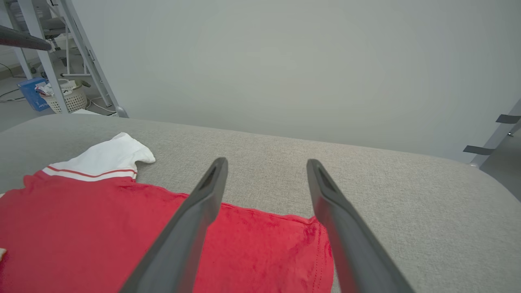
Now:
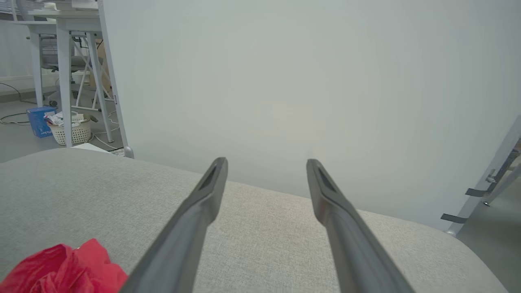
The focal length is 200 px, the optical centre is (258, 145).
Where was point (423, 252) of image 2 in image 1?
[446, 188]
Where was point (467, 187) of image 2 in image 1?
[498, 114]
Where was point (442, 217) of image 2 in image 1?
[465, 149]
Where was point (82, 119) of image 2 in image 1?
[74, 85]
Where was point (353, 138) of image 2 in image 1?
[364, 65]
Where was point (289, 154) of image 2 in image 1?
[290, 93]
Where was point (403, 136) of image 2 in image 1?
[426, 56]
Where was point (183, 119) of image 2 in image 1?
[167, 67]
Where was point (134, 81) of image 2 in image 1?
[105, 29]
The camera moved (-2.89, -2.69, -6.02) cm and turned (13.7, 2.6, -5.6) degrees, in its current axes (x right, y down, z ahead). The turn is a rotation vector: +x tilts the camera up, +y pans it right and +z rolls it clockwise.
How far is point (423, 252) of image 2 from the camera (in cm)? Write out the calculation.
In image 1: (446, 188)
Lens distortion: too large to triangulate
Estimated depth ≈ 33.4 cm
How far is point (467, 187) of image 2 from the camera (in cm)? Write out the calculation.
In image 1: (498, 114)
Lens distortion: too large to triangulate
Estimated depth ≈ 49.4 cm
